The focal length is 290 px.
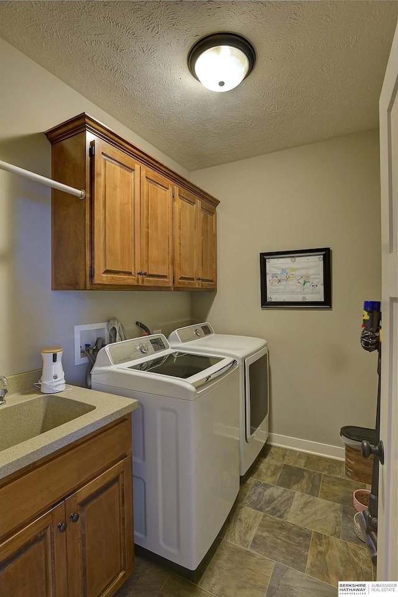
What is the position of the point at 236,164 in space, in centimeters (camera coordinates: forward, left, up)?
(281, -36, 130)

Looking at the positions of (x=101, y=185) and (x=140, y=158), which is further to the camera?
(x=140, y=158)

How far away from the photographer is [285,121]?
7.04ft

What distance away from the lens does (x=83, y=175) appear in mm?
1544

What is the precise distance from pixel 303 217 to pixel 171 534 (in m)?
2.41

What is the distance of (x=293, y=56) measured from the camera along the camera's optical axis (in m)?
1.55

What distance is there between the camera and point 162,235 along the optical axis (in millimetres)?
2113

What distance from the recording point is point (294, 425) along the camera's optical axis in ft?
8.52

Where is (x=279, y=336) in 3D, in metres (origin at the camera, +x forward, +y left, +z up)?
(2.64, -0.73, -0.35)

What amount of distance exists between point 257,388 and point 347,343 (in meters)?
0.83

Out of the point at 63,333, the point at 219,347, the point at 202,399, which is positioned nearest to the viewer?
the point at 202,399

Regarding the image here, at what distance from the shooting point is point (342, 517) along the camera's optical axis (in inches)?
71.6

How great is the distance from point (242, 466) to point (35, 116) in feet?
8.23

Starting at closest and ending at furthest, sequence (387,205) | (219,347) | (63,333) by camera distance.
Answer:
(387,205), (63,333), (219,347)

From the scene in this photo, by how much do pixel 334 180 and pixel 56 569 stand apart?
9.46 ft

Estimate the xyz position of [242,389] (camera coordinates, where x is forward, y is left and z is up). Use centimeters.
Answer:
(203, -30, -63)

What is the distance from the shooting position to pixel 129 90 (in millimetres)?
1802

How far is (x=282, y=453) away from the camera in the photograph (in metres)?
2.55

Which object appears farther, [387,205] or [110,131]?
[110,131]

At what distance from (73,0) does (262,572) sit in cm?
281

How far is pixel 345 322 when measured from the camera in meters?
2.40

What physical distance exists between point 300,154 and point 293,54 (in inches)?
42.1

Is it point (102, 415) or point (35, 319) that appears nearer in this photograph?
point (102, 415)
